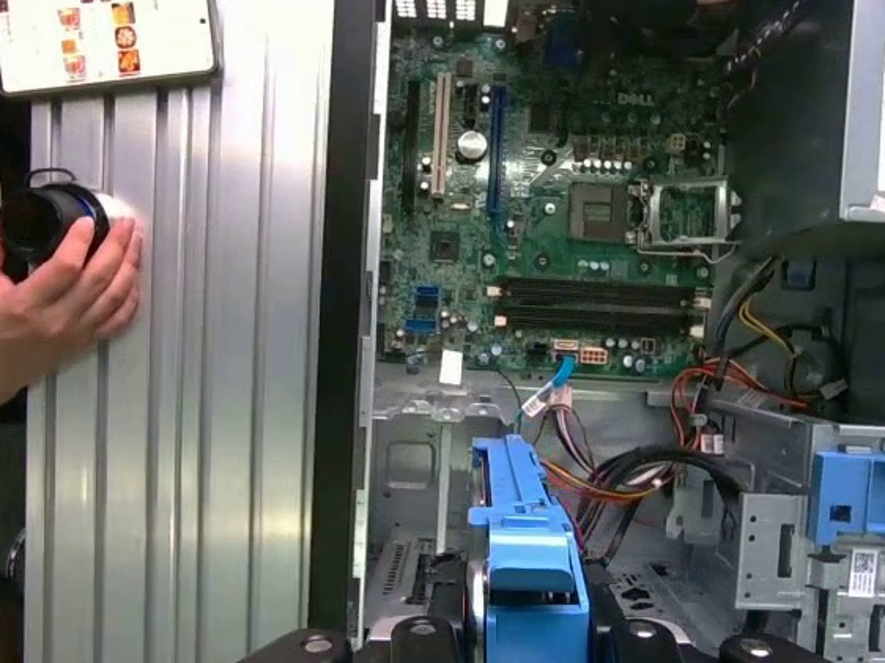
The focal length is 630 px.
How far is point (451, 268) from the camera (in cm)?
45.6
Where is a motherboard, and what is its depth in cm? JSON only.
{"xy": [559, 200], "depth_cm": 45.6}
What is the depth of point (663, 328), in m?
0.456
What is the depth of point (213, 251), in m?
0.470
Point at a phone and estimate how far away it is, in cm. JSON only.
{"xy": [90, 35], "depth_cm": 45.1}
